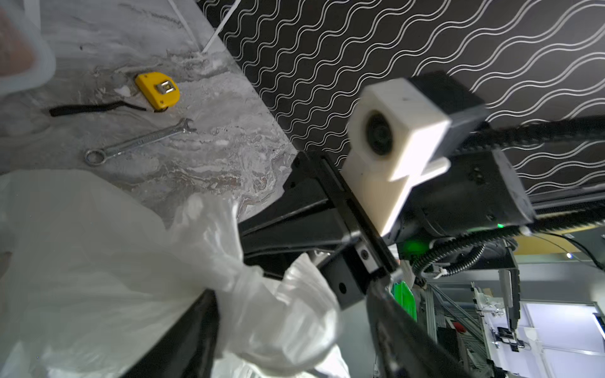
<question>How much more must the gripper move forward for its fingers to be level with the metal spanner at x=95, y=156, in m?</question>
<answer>about 0.221 meters</answer>
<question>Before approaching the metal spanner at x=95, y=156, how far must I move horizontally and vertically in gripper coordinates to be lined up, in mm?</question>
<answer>left 282 millimeters, down 23 millimeters</answer>
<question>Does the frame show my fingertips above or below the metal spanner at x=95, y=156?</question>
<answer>below</answer>
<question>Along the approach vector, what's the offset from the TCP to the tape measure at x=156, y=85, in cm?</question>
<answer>about 33.6 centimeters</answer>
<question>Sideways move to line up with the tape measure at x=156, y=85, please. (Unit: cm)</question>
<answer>left 23.9 centimeters</answer>
